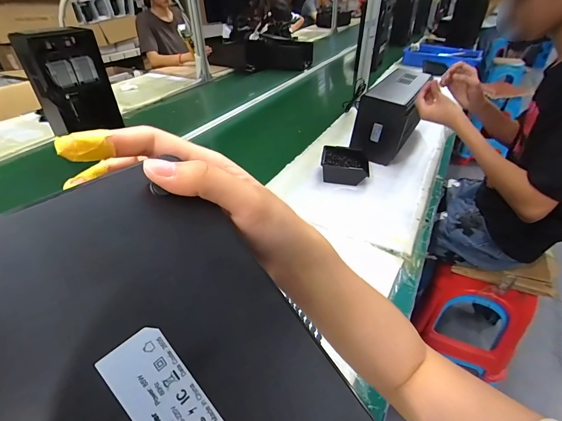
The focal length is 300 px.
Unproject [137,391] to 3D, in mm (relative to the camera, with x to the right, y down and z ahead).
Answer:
(-56, 70, 118)

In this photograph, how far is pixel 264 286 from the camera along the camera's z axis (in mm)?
163

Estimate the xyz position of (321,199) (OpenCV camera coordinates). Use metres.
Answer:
(0.112, -0.030, 0.837)

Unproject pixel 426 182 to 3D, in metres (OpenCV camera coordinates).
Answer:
(0.414, -0.079, 0.862)

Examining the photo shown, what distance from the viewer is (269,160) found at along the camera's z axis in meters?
1.647

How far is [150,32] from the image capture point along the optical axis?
78.13 inches

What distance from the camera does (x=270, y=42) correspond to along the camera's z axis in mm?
1859

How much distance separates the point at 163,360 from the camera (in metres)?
0.126

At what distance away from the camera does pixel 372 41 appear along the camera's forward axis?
121.6 cm

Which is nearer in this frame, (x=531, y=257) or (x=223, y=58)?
(x=531, y=257)

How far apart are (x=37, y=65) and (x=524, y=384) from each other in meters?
2.021

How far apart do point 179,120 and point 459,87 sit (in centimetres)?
114.7

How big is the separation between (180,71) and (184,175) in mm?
1898

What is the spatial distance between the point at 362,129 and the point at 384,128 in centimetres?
6.4

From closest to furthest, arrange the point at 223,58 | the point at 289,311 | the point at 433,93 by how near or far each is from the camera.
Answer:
the point at 289,311
the point at 433,93
the point at 223,58

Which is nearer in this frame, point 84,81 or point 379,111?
point 379,111

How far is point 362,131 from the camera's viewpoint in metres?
0.918

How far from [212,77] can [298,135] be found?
2.092 feet

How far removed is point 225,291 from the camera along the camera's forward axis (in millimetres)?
158

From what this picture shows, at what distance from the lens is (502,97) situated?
1.969 meters

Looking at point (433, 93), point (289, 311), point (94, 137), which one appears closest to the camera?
point (94, 137)

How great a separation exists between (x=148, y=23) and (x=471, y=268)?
88.90 inches
